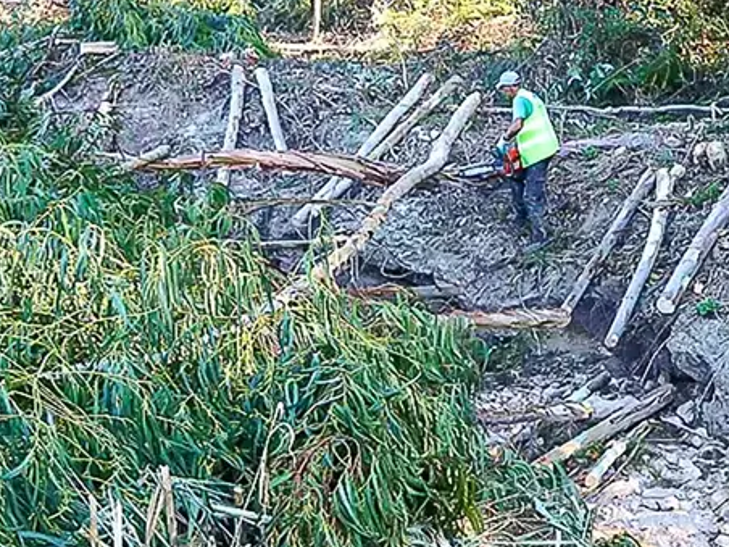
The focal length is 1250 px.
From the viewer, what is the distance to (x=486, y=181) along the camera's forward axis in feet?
28.1

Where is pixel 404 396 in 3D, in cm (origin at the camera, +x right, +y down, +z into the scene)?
(14, 44, 453)

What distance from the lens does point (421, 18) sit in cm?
1237

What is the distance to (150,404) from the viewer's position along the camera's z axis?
4457 mm

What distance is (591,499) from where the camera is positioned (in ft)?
19.5

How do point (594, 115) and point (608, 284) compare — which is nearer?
point (608, 284)

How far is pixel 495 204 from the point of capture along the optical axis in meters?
8.55

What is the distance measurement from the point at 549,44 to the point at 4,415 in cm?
749

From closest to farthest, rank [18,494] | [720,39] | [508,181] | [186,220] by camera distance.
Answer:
1. [18,494]
2. [186,220]
3. [508,181]
4. [720,39]

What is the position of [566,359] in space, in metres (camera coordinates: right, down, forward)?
(1.22, 0.51, 7.44)

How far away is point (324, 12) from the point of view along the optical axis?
47.9ft

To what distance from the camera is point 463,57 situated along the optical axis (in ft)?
36.2

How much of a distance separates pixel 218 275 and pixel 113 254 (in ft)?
1.88

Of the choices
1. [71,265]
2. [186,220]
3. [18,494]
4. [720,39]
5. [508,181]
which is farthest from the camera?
[720,39]

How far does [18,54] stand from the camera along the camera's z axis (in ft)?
36.1

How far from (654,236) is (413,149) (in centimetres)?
238

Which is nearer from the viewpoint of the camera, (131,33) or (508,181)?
(508,181)

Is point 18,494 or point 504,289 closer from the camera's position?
point 18,494

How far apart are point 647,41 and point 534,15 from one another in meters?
1.25

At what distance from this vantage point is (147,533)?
394 centimetres

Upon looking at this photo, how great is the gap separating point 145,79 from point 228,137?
4.53 feet

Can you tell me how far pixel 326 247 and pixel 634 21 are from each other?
4.65 metres

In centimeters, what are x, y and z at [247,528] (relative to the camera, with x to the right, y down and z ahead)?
(-39, 86, 424)
